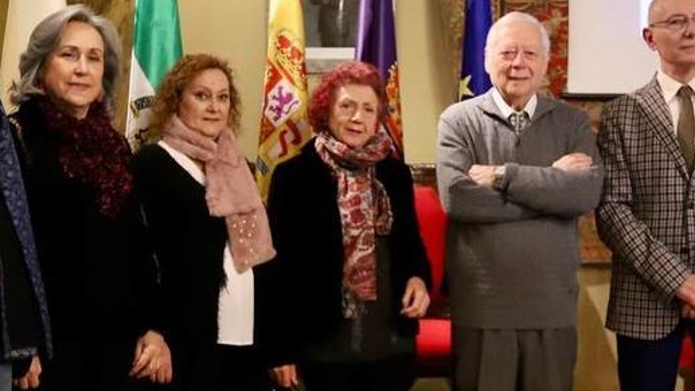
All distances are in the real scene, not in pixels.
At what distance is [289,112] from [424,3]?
4.06ft

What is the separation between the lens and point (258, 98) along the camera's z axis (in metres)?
4.96

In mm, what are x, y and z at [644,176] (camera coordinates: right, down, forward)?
(730, -48, 2639)

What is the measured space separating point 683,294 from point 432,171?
7.54 feet

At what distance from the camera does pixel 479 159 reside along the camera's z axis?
107 inches

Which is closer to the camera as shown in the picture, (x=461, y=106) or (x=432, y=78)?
(x=461, y=106)

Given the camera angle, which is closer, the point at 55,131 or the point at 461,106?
the point at 55,131

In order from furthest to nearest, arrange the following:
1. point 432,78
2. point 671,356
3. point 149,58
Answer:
point 432,78, point 149,58, point 671,356

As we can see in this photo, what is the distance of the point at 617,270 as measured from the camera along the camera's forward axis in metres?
2.67

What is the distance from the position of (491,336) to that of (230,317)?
63 centimetres

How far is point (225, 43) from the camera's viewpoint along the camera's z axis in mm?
4954

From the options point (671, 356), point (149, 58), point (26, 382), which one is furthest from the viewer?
point (149, 58)

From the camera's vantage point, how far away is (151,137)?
8.62 feet

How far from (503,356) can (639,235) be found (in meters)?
0.44

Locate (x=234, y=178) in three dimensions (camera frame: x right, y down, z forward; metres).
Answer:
(-0.26, -0.04, 2.58)

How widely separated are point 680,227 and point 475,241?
0.50 meters

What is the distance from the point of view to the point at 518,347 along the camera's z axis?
2652 millimetres

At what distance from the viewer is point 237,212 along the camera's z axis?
2560 millimetres

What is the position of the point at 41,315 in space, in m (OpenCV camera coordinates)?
(-0.54, 0.21, 1.99)

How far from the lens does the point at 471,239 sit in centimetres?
268

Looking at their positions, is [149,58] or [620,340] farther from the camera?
[149,58]

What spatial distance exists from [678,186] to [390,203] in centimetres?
72

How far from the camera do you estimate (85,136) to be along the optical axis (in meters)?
2.28
